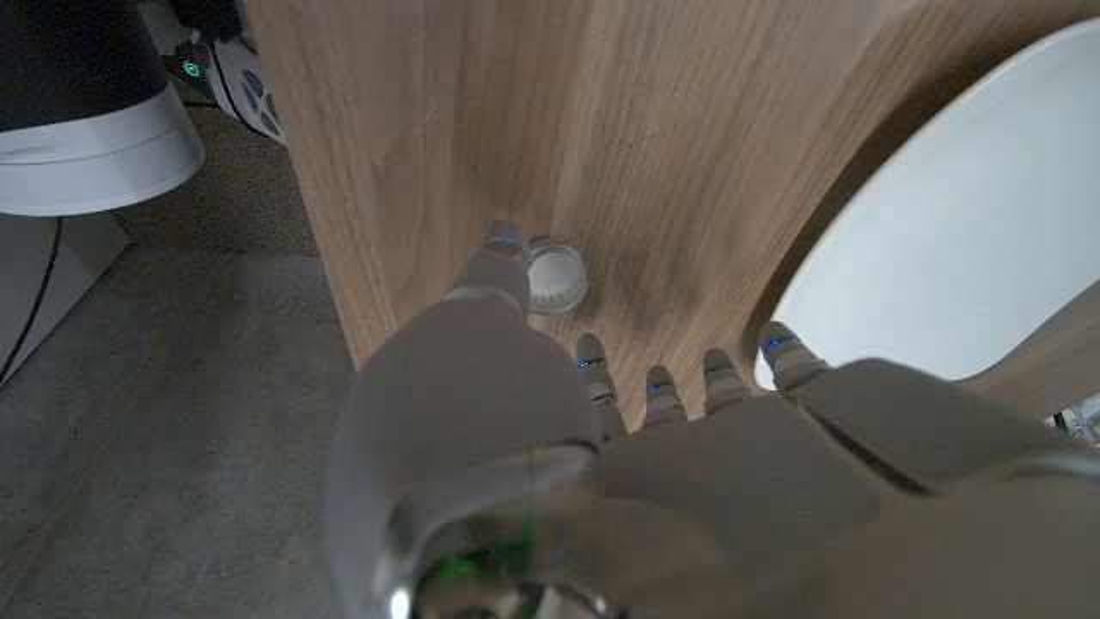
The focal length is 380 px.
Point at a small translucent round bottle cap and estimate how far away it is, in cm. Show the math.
Pixel: (556, 272)
Edge pixels: (558, 241), (558, 313)
Apparent size = 313 − 241 = 72 px
True size ≈ 3.8 cm
Distance = focal length × true size / apparent size = 380 × 3.8 / 72 = 20.1 cm
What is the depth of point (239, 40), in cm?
57.7
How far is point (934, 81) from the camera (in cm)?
15.8
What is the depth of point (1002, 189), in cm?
18.5
